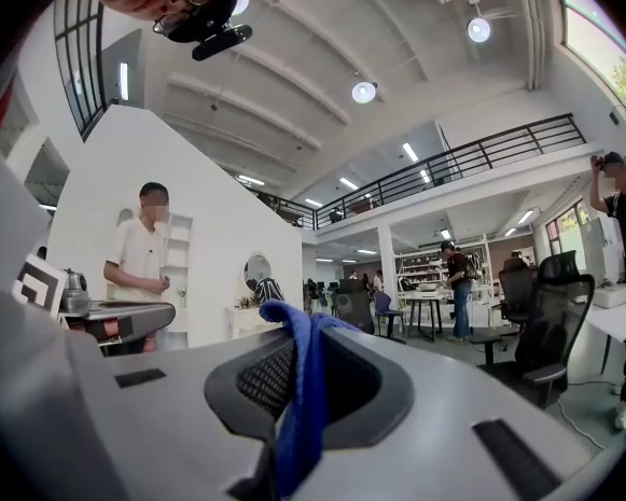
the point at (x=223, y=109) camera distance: 384 cm
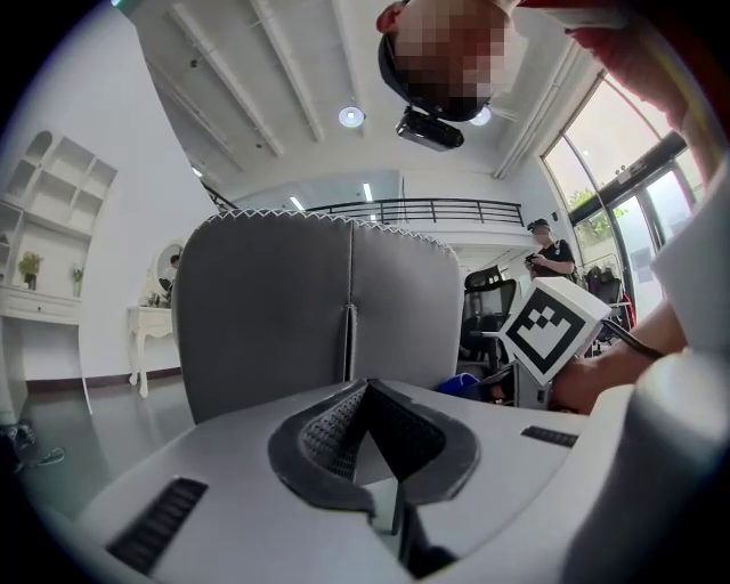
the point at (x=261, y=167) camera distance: 487 cm
